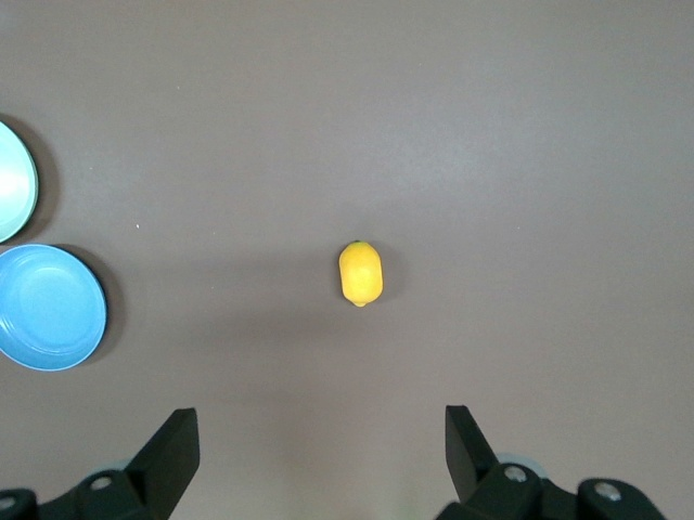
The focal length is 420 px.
### How far off is the mint-green plate at (12, 179) from the lemon at (360, 274) (centimeters)?
53.1 cm.

### Find out if the blue plate at (49, 309) is farther than 40 cm from the camera
Write 1 for yes and 0 for no.
1

### What's the range from the camera to the point at (611, 194) (centimeters)?
57.8 cm.

### Please report the distance between the lens and the lemon at (360, 274). Measure in centimeters.
55.2 cm.

### Looking at this photo, what's the depth of the mint-green plate at (12, 179) (centimeters)?
61.1 cm.

### From the camera's point of view, is the point at (587, 488) or the point at (101, 230) farther away?
The point at (101, 230).

